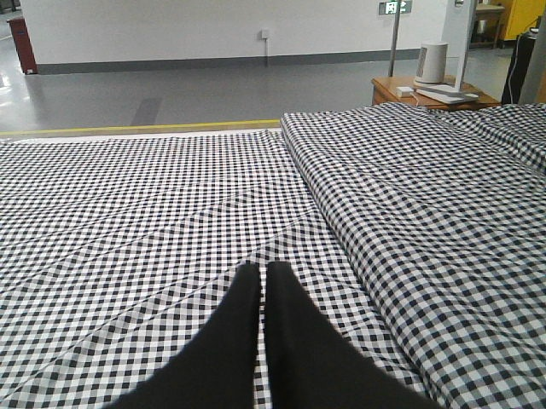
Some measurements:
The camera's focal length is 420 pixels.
Input: Which one is deeper in the image, the point at (345, 170) or the point at (347, 252)? Answer in a sentence.
Output: The point at (345, 170) is more distant.
Input: Distance of the point at (436, 120) from camera < 600 millimetres? Answer yes or no.
Output: no
Input: What's the distance from my viewpoint to the point at (364, 217) (mm)? Tell me briefly.
Output: Somewhere near 843 millimetres.
Input: How much distance separates the camera from the point at (263, 213) (mm)? Tell me briefly.
Output: 1015 millimetres or so.
Input: Checking: how far is the point at (467, 26) from my camera right now (mm)? Answer in a sentence.
Output: The camera is 1711 millimetres from the point at (467, 26).
